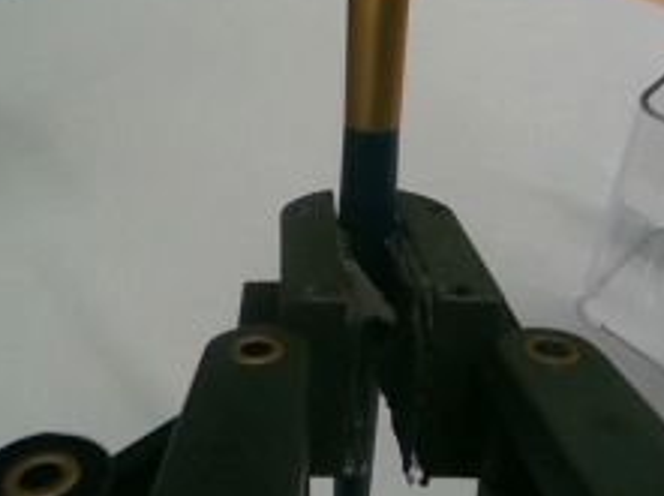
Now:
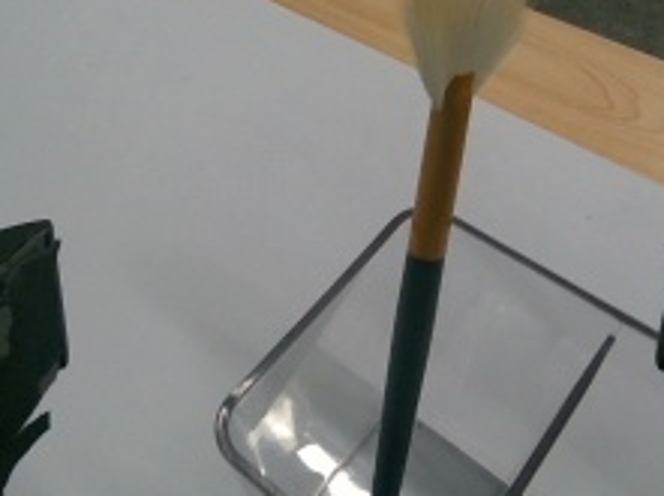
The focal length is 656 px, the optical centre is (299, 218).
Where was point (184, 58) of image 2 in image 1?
out of view
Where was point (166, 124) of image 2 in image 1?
[439, 39]
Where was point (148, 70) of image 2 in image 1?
[417, 1]
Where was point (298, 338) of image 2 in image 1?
out of view
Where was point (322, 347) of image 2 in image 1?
out of view
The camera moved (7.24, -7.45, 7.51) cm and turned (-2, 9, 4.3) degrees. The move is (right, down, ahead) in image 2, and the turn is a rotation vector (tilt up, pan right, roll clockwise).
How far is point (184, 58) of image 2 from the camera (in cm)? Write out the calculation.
Same point in image 1: out of view, so can't triangulate
Estimated depth: about 32.2 cm
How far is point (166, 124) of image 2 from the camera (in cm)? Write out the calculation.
Same point in image 1: (439, 39)
Lens distortion: small
With the camera's turn undone = (439, 39) rotated by (2, -9, -4.3) degrees = (320, 12)
Disparity in x = 320 - 166 = 154 px
Pixels from centre = 320 - 299 = 21 px
Depth = (focal length * move right - pixels from centre * move ahead) / disparity = (656 * 7.24 - 21 * 7.51) / 154 = (4749.44 - 157.71) / 154 = 4591.73 / 154 = 29.8 cm
